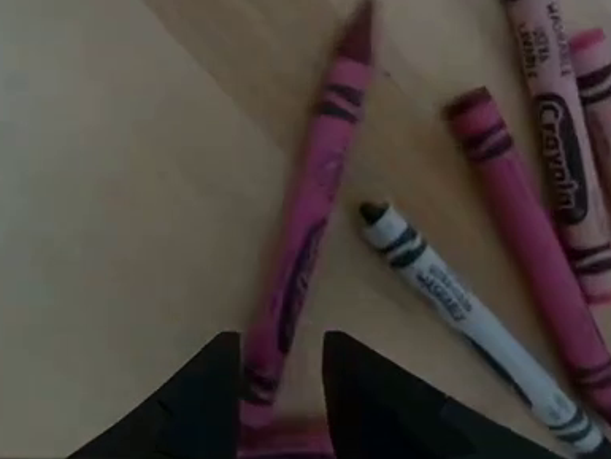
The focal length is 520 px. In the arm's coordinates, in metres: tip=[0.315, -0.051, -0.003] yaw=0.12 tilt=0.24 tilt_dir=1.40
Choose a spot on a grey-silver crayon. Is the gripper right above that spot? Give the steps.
Grey-silver crayon: pixel (470, 326)
Spot straight below the gripper: (287, 343)
Offset right in the picture ~ 0.041 m
Offset up in the picture ~ 0.003 m
Picture right, in the arm's axes = (cos(yaw), sin(yaw)) = (cos(0.12), sin(0.12)) = (0.993, 0.120)
Picture up, in the arm's axes = (-sin(yaw), cos(yaw)) = (-0.120, 0.993)
Move = offset right * picture right + offset up * picture up = 0.041 * (0.993, 0.120) + 0.003 * (-0.120, 0.993) = (0.040, 0.008) m
New position = tip + move = (0.315, -0.051) + (0.040, 0.008) = (0.355, -0.043) m
Length of the move = sqrt(0.040**2 + 0.008**2) = 0.041 m
Lined up (within 0.02 m)? 0.041 >= 0.02, so no
